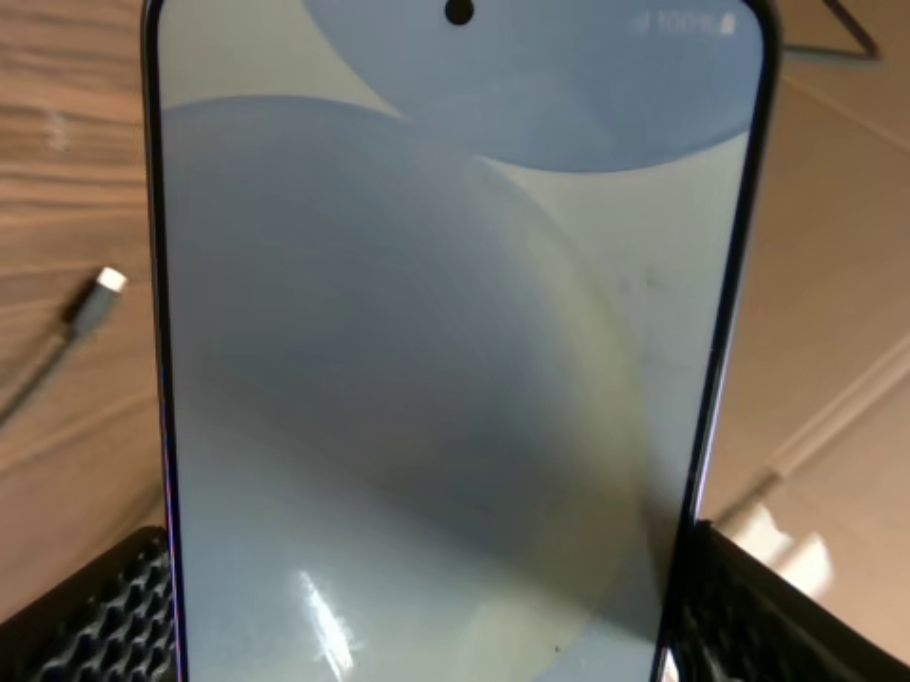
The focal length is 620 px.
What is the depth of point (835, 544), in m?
0.792
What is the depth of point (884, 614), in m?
0.787
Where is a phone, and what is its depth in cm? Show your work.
Pixel: (452, 171)
Endpoints: (160, 341), (727, 341)
Span in pixels = 727 − 160 = 567 px
Actual span ≈ 7.3 cm
Depth = focal length × actual span / span in pixels = 620 × 7.3 / 567 = 8.0 cm
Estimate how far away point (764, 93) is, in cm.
6.9
